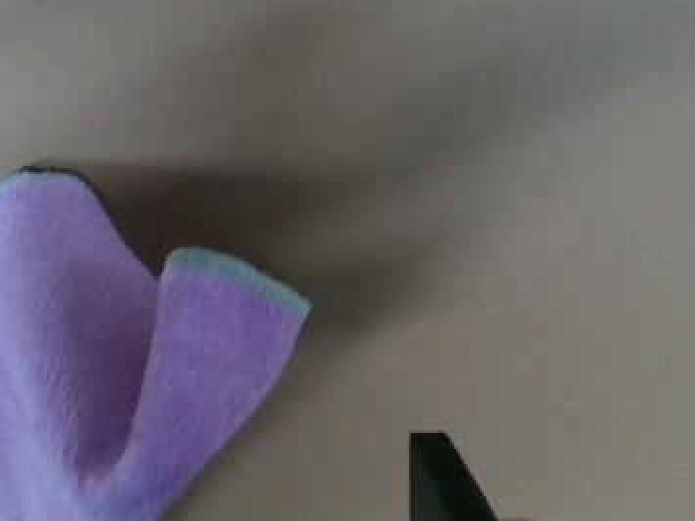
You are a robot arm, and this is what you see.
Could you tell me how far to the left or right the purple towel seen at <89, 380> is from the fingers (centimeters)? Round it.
Probably 3 cm left.

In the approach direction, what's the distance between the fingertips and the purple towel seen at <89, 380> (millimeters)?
37 mm or so.

